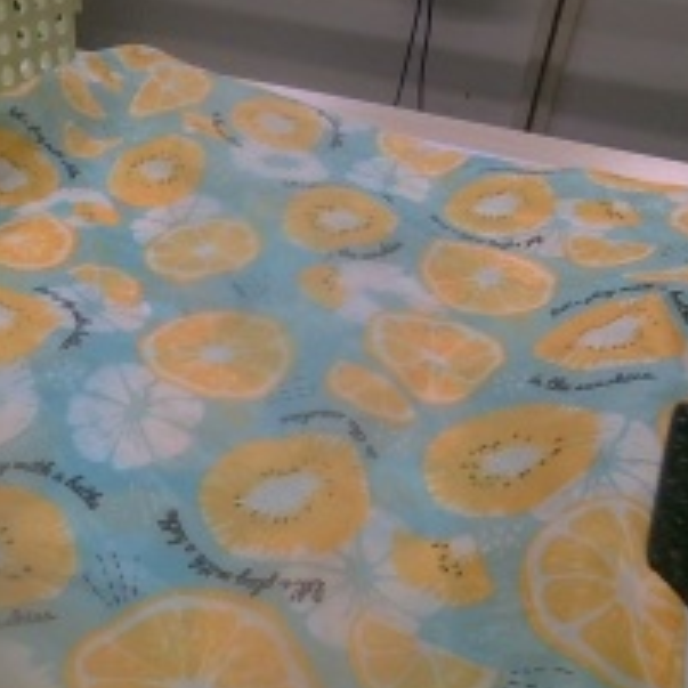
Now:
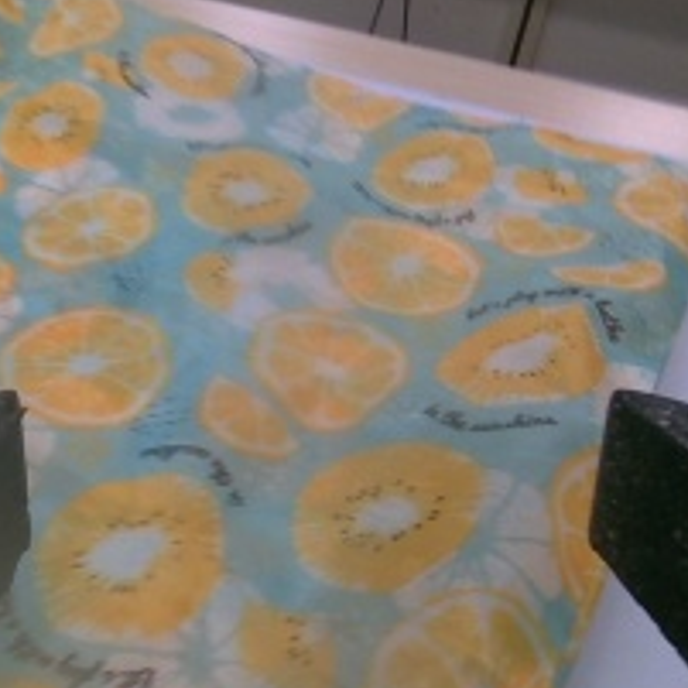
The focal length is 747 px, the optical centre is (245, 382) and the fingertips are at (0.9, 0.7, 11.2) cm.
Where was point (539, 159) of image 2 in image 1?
[594, 192]
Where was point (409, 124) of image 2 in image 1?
[471, 170]
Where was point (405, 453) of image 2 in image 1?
[517, 413]
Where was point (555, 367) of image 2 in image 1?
[643, 339]
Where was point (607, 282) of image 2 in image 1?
[675, 279]
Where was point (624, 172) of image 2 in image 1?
[674, 200]
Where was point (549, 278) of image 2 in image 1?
[621, 280]
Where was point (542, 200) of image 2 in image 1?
[603, 223]
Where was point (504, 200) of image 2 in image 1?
[568, 225]
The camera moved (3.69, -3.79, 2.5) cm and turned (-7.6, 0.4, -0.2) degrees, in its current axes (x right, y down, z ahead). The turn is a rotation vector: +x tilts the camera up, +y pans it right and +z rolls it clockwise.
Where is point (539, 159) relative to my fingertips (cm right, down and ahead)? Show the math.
Same point in image 1: (594, 192)
Lens distortion: small
Corrected for the turn = (594, 192) rotated by (7.6, -0.4, 0.2) degrees = (604, 84)
Disparity in y = 84 - 159 = -75 px
Pixels from centre = 84 - 382 = -298 px
Depth = (focal length * move down - pixels from centre * move ahead) / disparity = (747 * (-3.79) - (-298) * 2.5) / (-75) = (-2831.13 - (-745)) / (-75) = -2086.13 / (-75) = 27.8 cm
Right of the camera = (x - centre x) * depth / focal length = (539 - 245) * 27.8 / 747 = 10.9 cm
Down from the camera = (y - centre y) * depth / focal length = (159 - 382) * 27.8 / 747 = -8.3 cm
Offset = (right, down, depth) - fingertips = (10.9, -8.3, 27.8) - (0.9, 0.7, 11.2) = (10.0, -9.0, 16.6) cm
Between the fingers? no
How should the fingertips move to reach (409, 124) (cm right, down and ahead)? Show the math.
Same point in image 1: (471, 170)
Lens distortion: small
Corrected for the turn = (471, 170) rotated by (7.6, -0.4, 0.2) degrees = (477, 59)
Disparity in x = 477 - 409 = 68 px
Pixels from centre = 477 - 245 = 232 px
Depth = (focal length * move right - pixels from centre * move ahead) / disparity = (747 * 3.69 - 232 * 2.5) / 68 = (2756.43 - 580) / 68 = 2176.43 / 68 = 32.0 cm
Right of the camera = (x - centre x) * depth / focal length = (409 - 245) * 32.0 / 747 = 7.0 cm
Down from the camera = (y - centre y) * depth / focal length = (124 - 382) * 32.0 / 747 = -11.1 cm
Offset = (right, down, depth) - fingertips = (7.0, -11.1, 32.0) - (0.9, 0.7, 11.2) = (6.1, -11.8, 20.8) cm
Between the fingers? no
